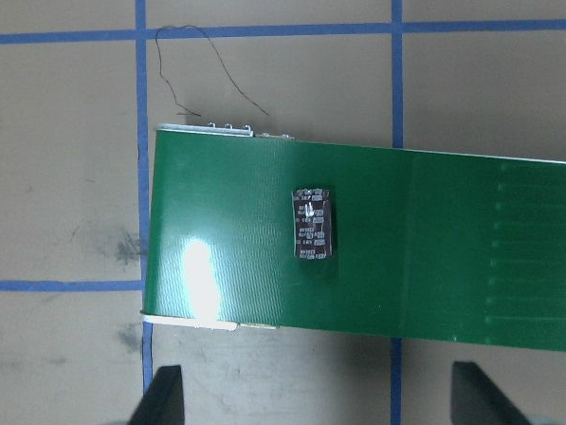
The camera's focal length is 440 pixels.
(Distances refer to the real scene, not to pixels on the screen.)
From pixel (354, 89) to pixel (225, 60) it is 12.8 cm.
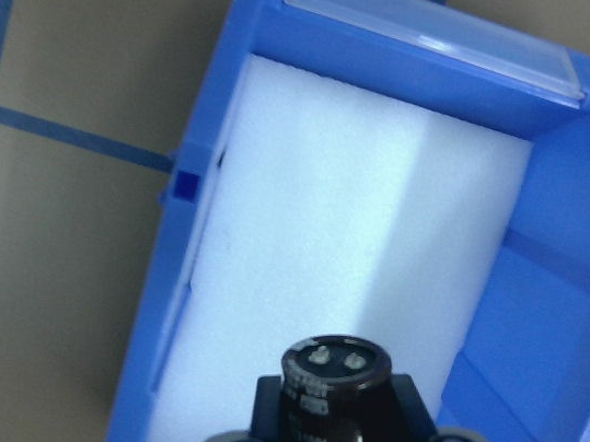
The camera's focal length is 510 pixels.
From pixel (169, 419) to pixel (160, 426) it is 0.7 cm.
